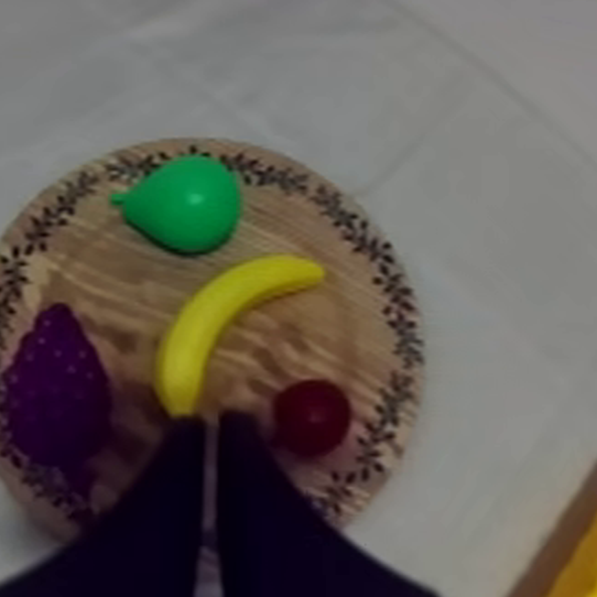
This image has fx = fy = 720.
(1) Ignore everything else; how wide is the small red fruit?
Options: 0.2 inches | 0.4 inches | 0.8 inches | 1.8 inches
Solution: 1.8 inches
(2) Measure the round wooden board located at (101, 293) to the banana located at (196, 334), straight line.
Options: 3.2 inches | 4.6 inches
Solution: 3.2 inches
